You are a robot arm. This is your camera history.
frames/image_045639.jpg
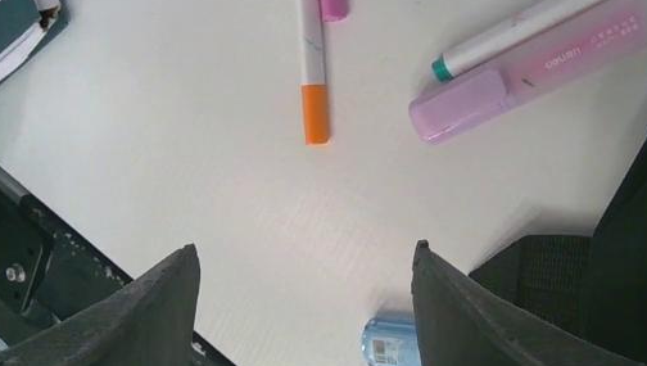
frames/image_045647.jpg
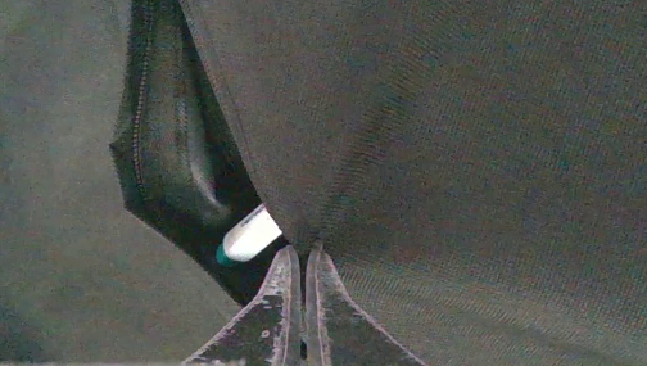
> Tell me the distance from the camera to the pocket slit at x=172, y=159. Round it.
8 in
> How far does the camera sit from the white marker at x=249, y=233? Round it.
8 in
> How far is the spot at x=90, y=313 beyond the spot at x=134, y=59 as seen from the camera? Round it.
2 in
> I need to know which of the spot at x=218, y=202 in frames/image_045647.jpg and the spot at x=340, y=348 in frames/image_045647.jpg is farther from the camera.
the spot at x=218, y=202 in frames/image_045647.jpg
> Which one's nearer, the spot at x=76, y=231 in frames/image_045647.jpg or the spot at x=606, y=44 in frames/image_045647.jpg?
the spot at x=606, y=44 in frames/image_045647.jpg
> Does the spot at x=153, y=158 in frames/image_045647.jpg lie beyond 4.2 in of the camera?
yes
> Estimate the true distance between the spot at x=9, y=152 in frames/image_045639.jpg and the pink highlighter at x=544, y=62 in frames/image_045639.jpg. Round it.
14 in
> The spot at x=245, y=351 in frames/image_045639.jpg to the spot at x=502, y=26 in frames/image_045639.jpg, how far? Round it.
9 in
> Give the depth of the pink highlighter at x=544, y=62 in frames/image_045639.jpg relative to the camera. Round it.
9 in
